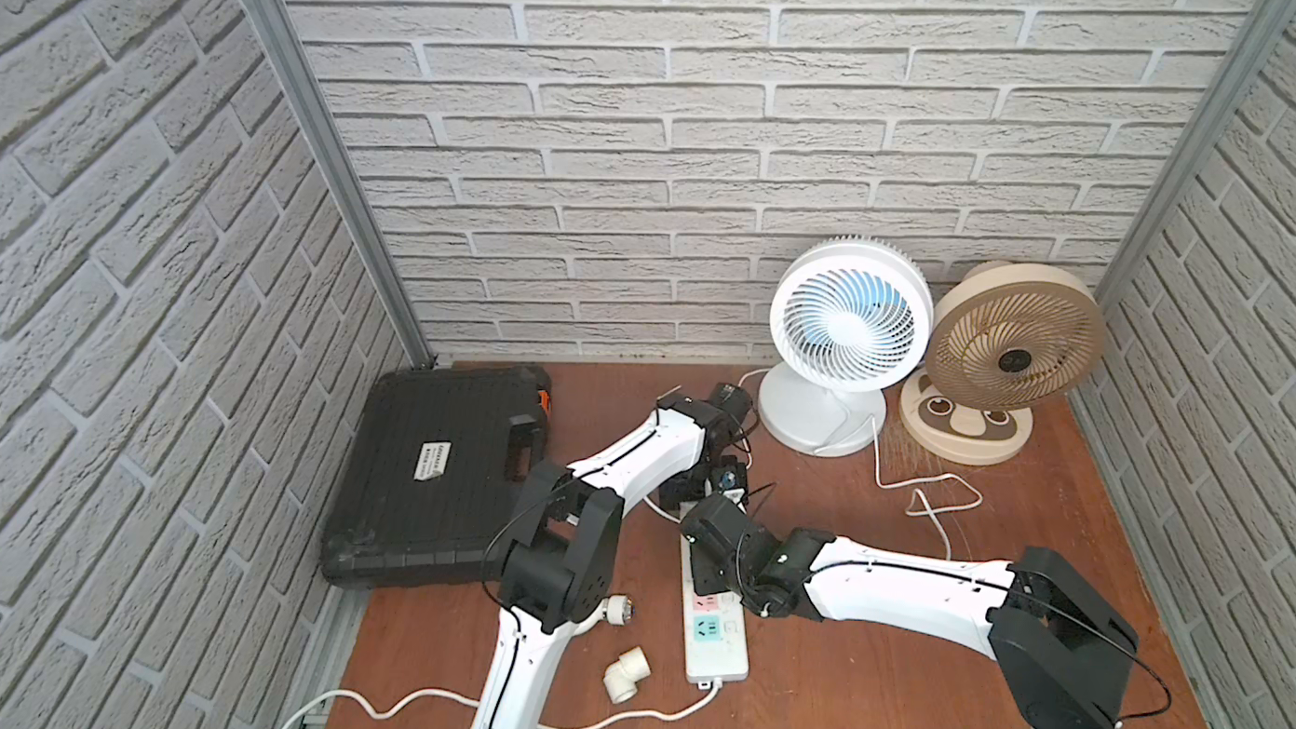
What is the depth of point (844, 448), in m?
1.070
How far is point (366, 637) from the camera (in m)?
0.909
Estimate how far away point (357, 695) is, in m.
0.854
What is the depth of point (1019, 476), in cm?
107.9
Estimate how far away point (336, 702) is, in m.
0.854
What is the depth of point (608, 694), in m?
0.840
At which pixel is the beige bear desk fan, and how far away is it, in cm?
(1006, 343), 92.3 cm
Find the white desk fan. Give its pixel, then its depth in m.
(849, 316), 0.908 m
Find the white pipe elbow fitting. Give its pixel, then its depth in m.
(623, 678), 0.845 m
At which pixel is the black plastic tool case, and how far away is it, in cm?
(440, 467), 98.5 cm
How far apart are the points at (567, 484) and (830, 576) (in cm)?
25.2
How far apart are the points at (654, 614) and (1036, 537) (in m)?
0.579
